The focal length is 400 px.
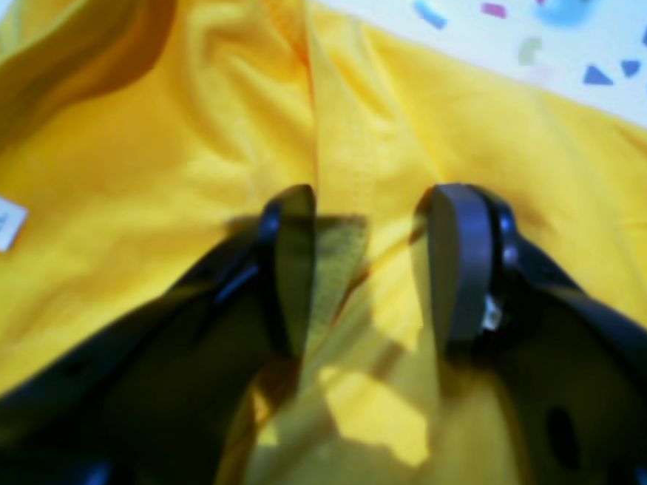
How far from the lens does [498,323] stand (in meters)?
0.086

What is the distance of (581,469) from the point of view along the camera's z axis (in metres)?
0.062

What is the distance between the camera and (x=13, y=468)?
0.150ft

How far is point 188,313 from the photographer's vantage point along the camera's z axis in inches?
2.93

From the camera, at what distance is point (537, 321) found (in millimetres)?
75

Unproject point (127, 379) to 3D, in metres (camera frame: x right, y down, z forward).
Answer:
(-0.028, 0.020, 0.062)

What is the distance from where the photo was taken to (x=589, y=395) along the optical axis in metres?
0.060

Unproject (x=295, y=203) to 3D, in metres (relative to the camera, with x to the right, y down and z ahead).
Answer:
(-0.006, -0.010, 0.102)

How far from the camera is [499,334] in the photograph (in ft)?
0.286

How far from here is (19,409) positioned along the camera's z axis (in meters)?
0.055

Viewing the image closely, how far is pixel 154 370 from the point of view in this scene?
6.7cm

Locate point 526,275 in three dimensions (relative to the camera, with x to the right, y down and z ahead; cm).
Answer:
(4.3, 0.7, 7.9)

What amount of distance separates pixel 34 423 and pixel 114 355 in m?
0.013

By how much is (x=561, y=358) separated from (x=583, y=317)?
10 mm

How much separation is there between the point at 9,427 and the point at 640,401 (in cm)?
8.0
